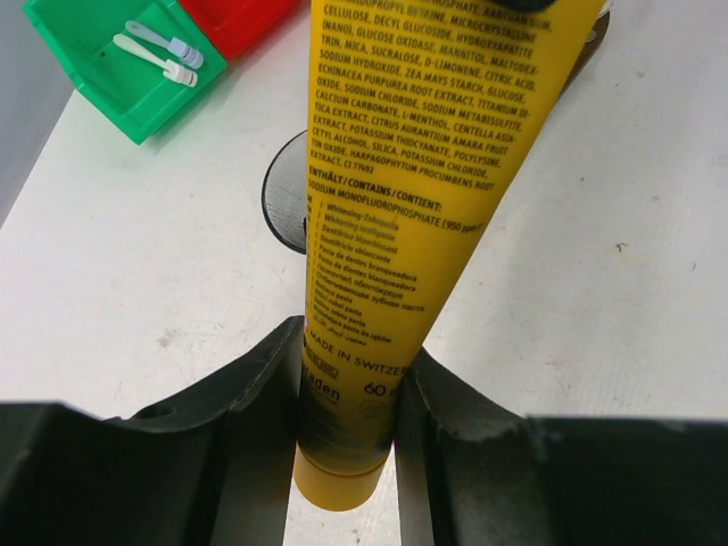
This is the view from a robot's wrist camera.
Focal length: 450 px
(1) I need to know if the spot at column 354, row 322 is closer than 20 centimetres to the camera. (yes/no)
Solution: yes
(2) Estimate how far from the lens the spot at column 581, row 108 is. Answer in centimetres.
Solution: about 36.5 centimetres
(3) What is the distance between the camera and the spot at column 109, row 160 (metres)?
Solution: about 0.474 metres
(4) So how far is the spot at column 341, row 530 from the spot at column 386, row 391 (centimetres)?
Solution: about 2.5 centimetres
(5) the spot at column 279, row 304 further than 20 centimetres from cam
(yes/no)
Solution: yes
